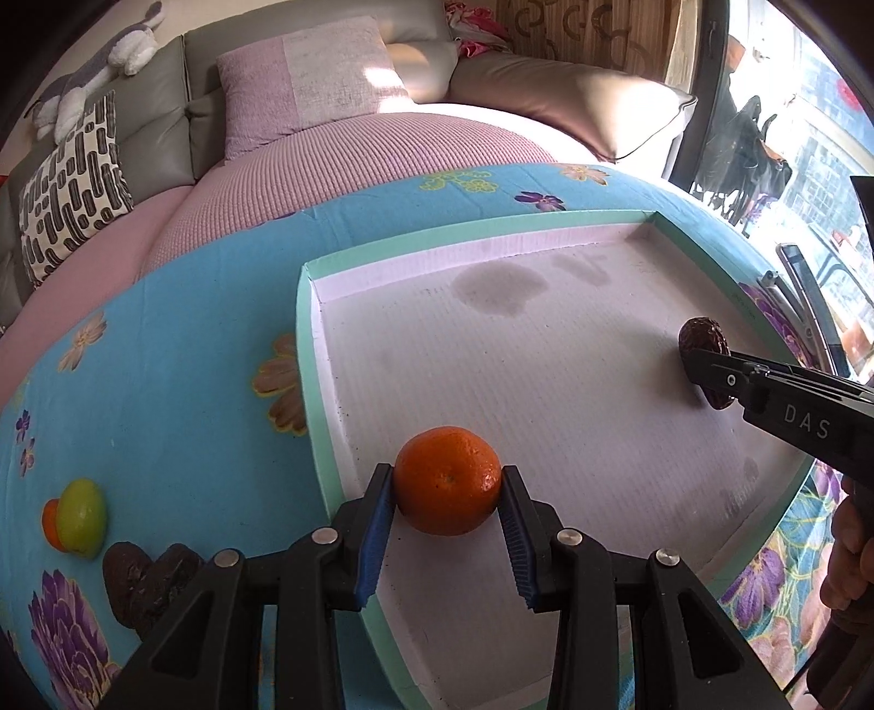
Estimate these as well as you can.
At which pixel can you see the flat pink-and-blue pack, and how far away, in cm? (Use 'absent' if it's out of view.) absent
Give the pixel coordinates of an orange mandarin. (Use 'absent' if it's out of view.) (447,479)
Where in the image do you see a pink ribbed cover, and how far from the camera (in cm)? (Use 'absent' if it's out of view.) (355,181), 32.8 cm
